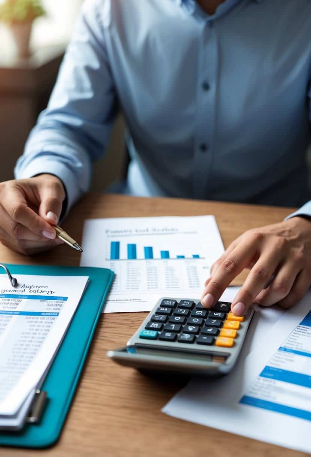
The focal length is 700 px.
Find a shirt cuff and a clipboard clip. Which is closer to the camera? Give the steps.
Shirt cuff: pixel (56, 171), depth ≈ 106.6 cm
Clipboard clip: pixel (37, 406), depth ≈ 69.1 cm
Compare the depths: 69.1 < 106.6
Closer: clipboard clip
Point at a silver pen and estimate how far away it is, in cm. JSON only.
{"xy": [66, 238], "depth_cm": 92.7}
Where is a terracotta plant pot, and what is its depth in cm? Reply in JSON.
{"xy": [21, 38], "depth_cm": 171.9}
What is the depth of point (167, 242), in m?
0.980
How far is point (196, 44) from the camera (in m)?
1.231
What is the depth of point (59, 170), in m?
1.074
